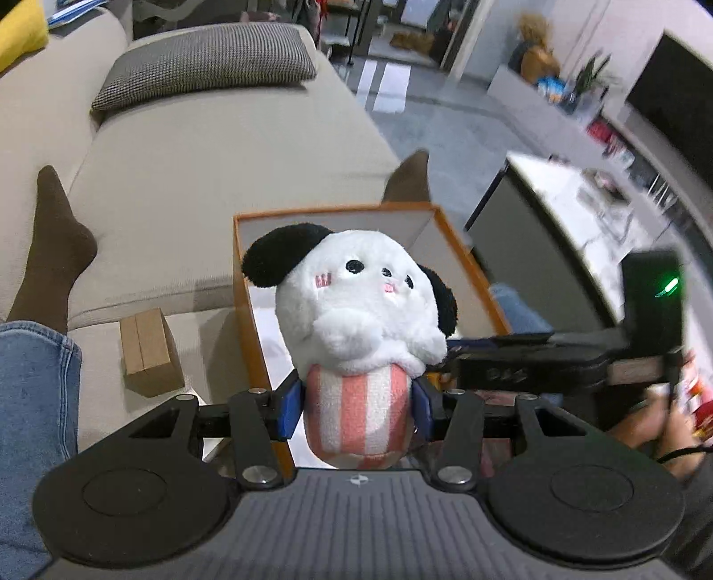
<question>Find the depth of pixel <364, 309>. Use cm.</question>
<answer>11.7 centimetres</answer>
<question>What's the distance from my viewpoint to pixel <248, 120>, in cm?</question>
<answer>54.7 centimetres</answer>
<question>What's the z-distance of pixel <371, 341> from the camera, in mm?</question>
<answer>113 millimetres</answer>
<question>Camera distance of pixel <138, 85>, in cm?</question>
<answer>46.7 centimetres</answer>
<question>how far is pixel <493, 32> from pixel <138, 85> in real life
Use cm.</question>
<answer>272.0 centimetres</answer>
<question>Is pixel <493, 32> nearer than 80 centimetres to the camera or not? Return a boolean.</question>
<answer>false</answer>
